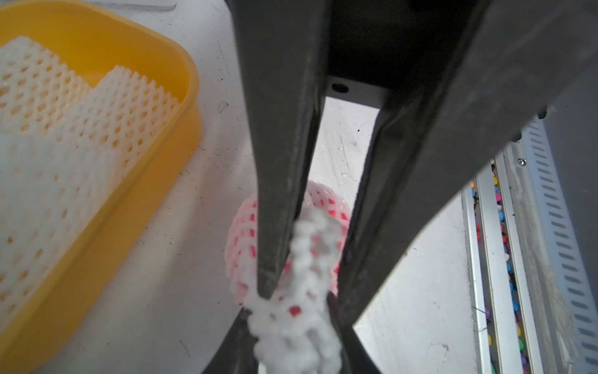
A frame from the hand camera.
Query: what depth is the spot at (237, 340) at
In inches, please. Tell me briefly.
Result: 2.6 inches.
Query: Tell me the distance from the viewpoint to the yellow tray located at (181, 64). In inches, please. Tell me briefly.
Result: Roughly 6.6 inches from the viewpoint.
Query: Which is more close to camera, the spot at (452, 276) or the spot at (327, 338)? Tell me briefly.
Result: That would be the spot at (327, 338).
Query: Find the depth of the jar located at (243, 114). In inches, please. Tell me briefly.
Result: I don't see any jar in this image.
